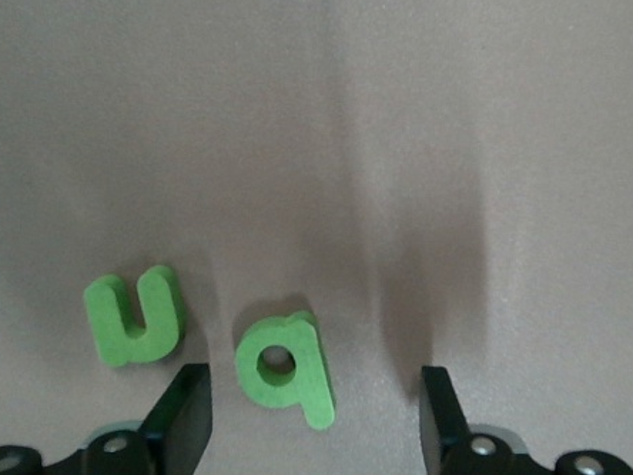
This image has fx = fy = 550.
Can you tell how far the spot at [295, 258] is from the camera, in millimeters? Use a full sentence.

The spot at [295, 258] sits 155 millimeters from the camera.

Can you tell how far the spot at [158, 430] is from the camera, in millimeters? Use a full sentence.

The spot at [158, 430] sits 128 millimeters from the camera.

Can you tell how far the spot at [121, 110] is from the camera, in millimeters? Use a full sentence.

The spot at [121, 110] sits 148 millimeters from the camera.

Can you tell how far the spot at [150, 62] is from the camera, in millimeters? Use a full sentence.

The spot at [150, 62] sits 145 millimeters from the camera.

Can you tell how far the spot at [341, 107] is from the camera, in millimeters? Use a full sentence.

The spot at [341, 107] sits 147 millimeters from the camera.

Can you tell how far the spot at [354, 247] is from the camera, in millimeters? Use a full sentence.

The spot at [354, 247] sits 155 millimeters from the camera.

